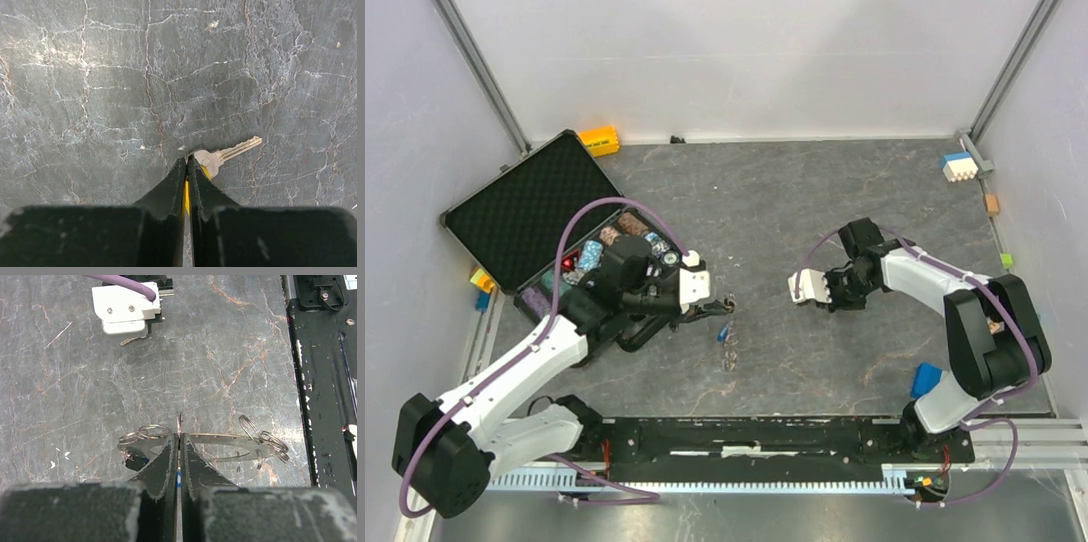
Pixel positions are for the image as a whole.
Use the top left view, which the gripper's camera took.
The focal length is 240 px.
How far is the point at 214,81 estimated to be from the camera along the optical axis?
0.135 metres

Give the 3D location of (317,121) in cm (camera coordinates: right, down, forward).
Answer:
(9.1, -0.8, 15.3)

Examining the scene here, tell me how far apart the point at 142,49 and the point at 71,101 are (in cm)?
4.7

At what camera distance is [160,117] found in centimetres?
14.1

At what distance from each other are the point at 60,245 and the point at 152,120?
0.369 ft

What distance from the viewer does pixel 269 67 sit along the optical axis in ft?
0.442

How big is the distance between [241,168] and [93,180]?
0.098 meters

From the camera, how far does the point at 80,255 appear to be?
0.030 m

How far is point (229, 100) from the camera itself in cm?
14.1

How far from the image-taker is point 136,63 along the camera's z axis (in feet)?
0.417

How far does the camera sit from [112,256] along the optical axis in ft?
0.099

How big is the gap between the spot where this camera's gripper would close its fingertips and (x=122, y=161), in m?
0.039

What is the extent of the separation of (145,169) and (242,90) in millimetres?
77

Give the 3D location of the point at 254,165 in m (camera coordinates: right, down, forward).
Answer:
(0.052, 0.022, 0.163)

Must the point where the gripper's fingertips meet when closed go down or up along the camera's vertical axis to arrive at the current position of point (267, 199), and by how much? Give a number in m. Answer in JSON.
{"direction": "down", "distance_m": 0.032}

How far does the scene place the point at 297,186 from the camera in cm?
17.5

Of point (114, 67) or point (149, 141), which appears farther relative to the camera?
point (149, 141)

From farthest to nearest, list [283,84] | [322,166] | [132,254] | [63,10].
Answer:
[322,166] → [283,84] → [63,10] → [132,254]

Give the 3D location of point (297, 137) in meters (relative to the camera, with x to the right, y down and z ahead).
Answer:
(0.079, 0.003, 0.157)

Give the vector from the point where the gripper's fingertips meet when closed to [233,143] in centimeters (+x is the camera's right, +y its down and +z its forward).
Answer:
(3.1, -1.1, 0.4)

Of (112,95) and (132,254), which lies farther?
(112,95)

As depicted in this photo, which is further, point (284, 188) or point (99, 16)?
point (284, 188)

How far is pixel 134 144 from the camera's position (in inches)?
5.80

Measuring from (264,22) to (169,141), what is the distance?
84mm

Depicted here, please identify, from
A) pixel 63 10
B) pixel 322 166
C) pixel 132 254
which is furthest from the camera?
pixel 322 166

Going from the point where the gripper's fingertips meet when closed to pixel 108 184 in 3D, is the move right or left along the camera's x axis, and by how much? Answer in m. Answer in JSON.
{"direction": "left", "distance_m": 0.050}

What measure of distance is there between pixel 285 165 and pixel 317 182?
33 mm
